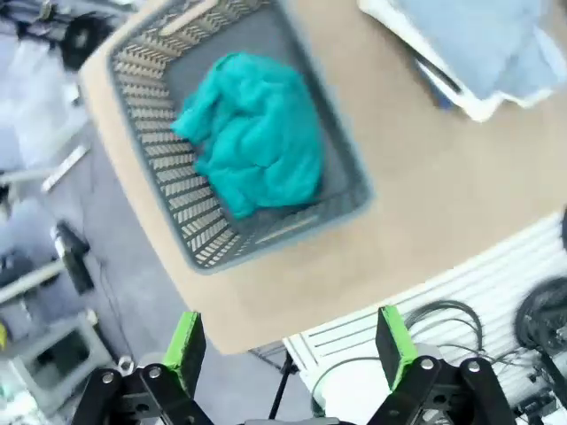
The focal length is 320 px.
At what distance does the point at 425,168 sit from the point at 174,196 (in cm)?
32.6

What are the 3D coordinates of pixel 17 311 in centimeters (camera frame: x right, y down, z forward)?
(-232.9, 85.7, 201.0)

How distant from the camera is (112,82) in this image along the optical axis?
328 millimetres

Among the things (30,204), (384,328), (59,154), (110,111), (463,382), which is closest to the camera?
(463,382)

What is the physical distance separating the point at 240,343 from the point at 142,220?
0.882ft

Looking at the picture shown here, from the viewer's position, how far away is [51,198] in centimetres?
165.6

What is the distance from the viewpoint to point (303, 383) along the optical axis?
5.064ft

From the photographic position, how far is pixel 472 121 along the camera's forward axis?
1.203 ft

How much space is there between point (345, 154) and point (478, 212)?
20.8cm

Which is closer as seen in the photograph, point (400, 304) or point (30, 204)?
point (400, 304)

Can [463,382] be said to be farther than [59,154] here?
No

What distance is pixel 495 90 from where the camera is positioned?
0.278m

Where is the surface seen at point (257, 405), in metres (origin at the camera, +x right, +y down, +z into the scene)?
(-0.150, 1.129, 1.642)

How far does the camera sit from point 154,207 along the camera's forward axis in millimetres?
495

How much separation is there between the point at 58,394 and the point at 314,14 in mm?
2086

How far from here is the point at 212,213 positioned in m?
0.441

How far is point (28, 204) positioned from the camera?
5.672 feet

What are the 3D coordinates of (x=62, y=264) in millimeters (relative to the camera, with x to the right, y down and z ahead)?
(-1398, 323, 1679)

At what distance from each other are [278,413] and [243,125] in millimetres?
1798

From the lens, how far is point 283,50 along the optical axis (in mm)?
394

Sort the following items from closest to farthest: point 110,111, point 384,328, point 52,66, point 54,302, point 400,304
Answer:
point 384,328, point 110,111, point 400,304, point 52,66, point 54,302

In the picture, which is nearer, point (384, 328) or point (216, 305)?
point (384, 328)

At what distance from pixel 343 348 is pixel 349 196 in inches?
16.49
